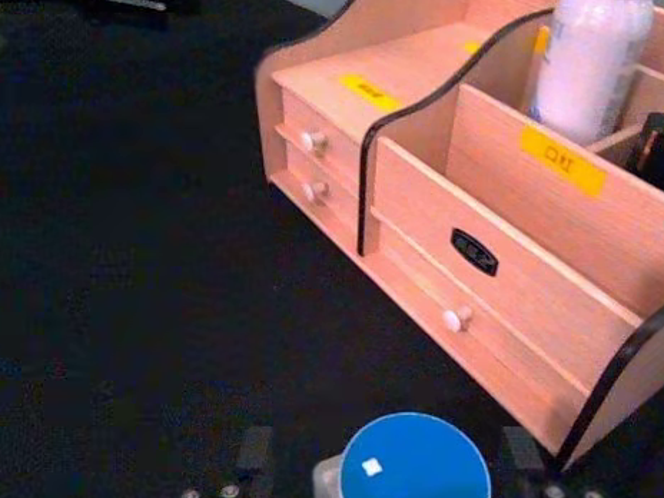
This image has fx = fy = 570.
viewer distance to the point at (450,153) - 33.8 cm
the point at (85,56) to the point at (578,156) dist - 50.7 cm
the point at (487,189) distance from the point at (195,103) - 29.9 cm
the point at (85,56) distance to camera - 58.1 cm
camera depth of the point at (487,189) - 32.3 cm
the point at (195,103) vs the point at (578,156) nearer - the point at (578,156)
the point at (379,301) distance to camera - 33.5 cm
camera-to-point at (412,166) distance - 28.1 cm
